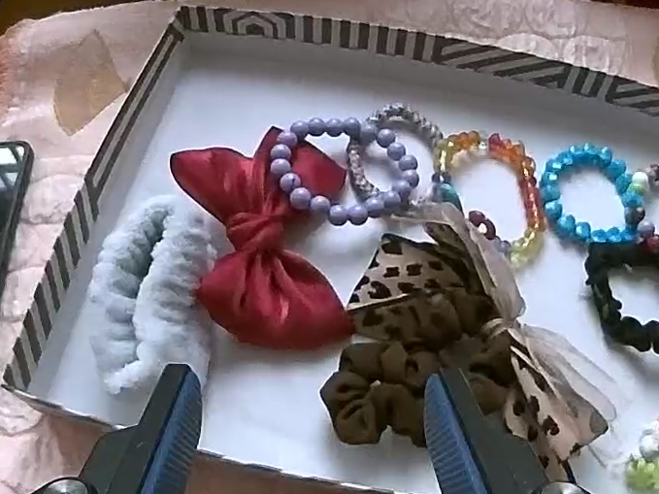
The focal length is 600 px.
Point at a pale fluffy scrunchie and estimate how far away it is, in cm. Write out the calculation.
Pixel: (148, 302)
Edge pixels: (87, 287), (196, 305)
Size in the image = √((196 - 87)² + (305 - 287)²) = 110 px
Real size ≈ 4.2 cm
Depth = focal length · real size / size in the image = 600 · 4.2 / 110 = 22.9 cm
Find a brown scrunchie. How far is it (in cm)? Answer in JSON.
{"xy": [384, 394], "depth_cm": 21.0}
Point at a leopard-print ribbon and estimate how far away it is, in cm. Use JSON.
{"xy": [413, 287], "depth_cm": 25.6}
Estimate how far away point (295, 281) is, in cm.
25.1
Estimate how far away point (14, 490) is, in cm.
21.2
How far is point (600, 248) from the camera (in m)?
0.259
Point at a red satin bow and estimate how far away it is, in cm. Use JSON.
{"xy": [265, 248], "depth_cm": 25.1}
